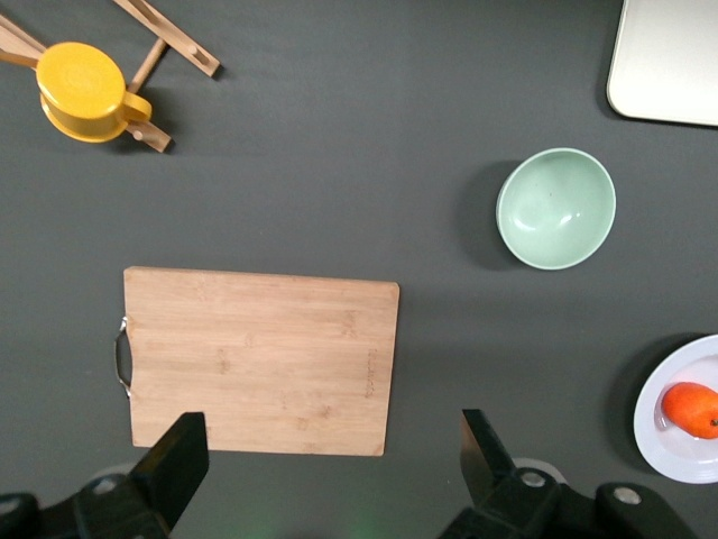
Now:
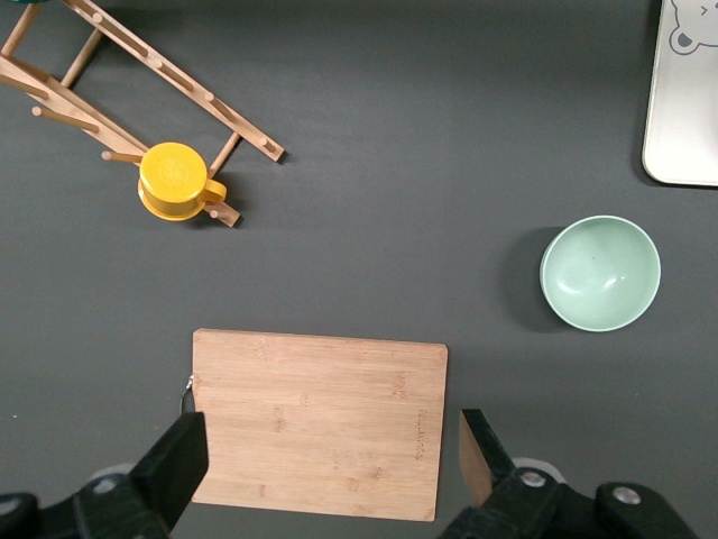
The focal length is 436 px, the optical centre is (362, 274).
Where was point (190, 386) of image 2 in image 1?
[123, 329]
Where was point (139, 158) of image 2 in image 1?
[35, 61]
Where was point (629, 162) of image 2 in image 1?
[594, 93]
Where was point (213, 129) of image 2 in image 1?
[133, 33]
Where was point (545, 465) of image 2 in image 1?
[492, 400]
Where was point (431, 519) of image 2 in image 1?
[380, 453]
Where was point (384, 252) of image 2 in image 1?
[333, 183]
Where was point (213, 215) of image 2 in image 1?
[137, 136]
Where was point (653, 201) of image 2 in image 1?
[613, 136]
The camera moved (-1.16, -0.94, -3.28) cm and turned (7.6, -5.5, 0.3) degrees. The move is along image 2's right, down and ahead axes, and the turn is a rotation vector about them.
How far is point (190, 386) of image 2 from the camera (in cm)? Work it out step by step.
Match in image 1: (123, 329)
Lens distortion: small
Without the rotation = (123, 329) rotated by (-7.6, 5.5, -0.3) degrees = (170, 386)
Parallax in x = 170 − 190 = -20 px
Pixels from centre = 170 − 362 = -192 px
Depth = (focal length × move right − pixels from centre × move ahead) / parallax = (436 × (-1.16) − (-192) × (-3.28)) / (-20) = (-505.76 − 629.76) / (-20) = -1135.52 / (-20) = 56.8 cm
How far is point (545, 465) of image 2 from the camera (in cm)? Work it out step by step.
Match in image 1: (492, 400)
Lens distortion: small
Without the rotation = (492, 400) rotated by (-7.6, 5.5, -0.3) degrees = (548, 471)
Parallax in y = 471 − 465 = 6 px, too small to triangulate
Depth ≈ 57.0 cm
